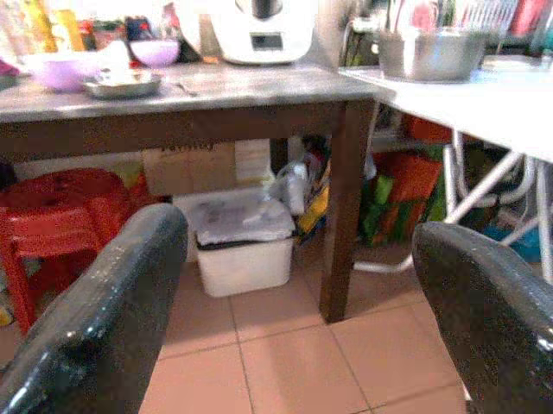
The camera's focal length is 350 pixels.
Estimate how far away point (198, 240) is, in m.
1.088
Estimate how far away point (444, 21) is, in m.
1.076
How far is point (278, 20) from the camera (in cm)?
104.4
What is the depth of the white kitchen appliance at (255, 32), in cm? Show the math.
Actual size ≈ 28.6 cm
Endpoints: (215, 32), (312, 32)
Size in the image = 312 - 215 = 97 px
Depth = focal length * actual size / size in the image = 350 * 28.6 / 97 = 103.2 cm
